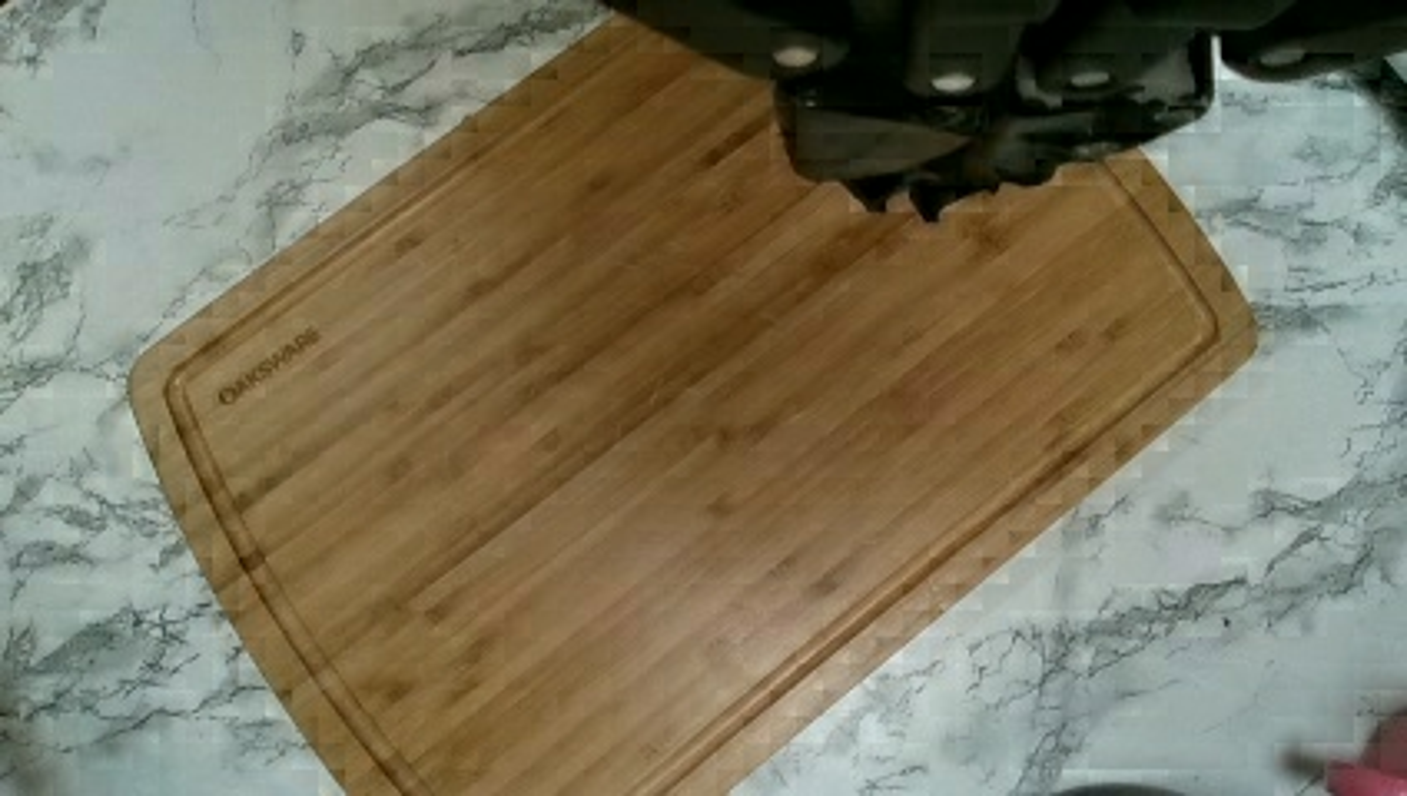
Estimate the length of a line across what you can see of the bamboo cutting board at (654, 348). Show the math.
True size ≈ 29.4 cm
Opposite edges: (484, 111), (881, 663)
Size in the image = √((881 − 484)² + (663 − 111)²) = 680 px
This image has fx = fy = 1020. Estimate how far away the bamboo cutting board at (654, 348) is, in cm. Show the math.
Distance = focal length × true size ÷ size in the image = 1020 × 29.4 ÷ 680 = 44.1 cm
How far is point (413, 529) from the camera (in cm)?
42.1
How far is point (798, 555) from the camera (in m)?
0.412
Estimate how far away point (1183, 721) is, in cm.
40.3
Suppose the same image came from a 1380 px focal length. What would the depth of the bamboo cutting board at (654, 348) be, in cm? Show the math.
Distance = focal length × true size ÷ size in the image = 1380 × 29.4 ÷ 680 = 59.7 cm
